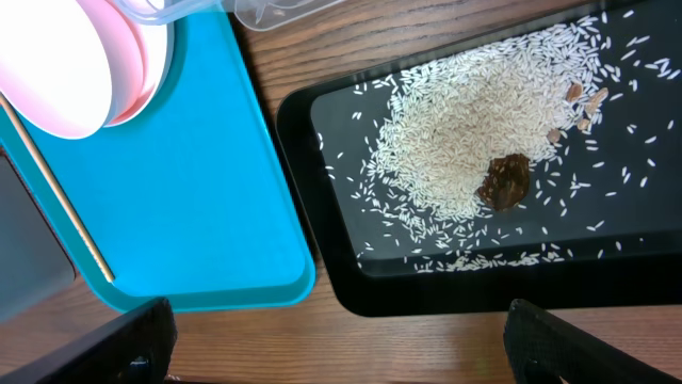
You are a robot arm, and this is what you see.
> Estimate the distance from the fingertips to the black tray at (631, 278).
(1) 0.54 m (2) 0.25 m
2
